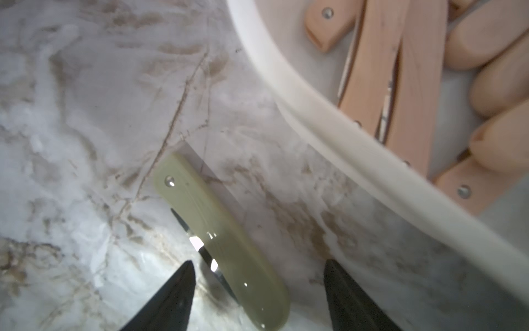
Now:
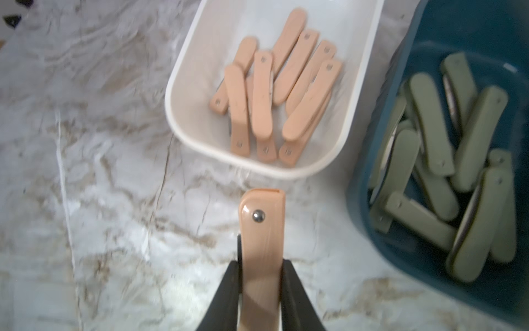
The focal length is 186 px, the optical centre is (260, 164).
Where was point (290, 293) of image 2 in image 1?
on the gripper
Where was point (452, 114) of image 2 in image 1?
out of view
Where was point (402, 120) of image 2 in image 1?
out of view
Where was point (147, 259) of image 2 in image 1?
[97, 283]
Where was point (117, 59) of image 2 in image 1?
out of view
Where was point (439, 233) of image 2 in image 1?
out of view
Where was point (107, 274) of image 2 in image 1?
[20, 282]
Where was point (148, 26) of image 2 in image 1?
out of view
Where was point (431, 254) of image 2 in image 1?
out of view
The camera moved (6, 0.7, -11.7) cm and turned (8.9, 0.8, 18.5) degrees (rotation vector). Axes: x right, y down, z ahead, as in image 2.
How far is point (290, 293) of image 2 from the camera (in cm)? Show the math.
Same point in image 1: it moves with the camera, so can't triangulate
Estimated depth: about 7.2 cm
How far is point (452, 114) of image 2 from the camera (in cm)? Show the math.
Same point in image 1: out of view, so can't triangulate
Estimated depth: about 19.4 cm
